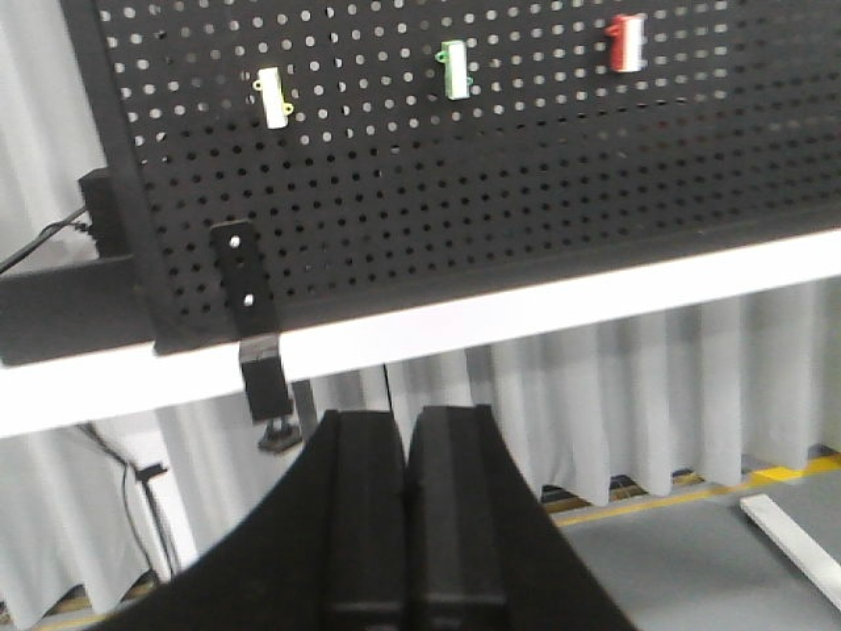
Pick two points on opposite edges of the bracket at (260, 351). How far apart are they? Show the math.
Real span ≈ 18.0 cm
Edges: (232, 222), (283, 450)
Apparent span = √((283 - 232)² + (450 - 222)²) = 234 px
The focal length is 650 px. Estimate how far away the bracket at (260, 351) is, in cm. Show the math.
Depth = focal length · real span / apparent span = 650 · 18.0 / 234 = 50.0 cm
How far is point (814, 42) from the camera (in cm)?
49.3
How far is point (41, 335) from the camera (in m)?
0.51
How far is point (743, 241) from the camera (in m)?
0.54
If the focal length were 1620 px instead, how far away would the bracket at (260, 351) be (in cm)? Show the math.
Depth = focal length · real span / apparent span = 1620 · 18.0 / 234 = 124.6 cm
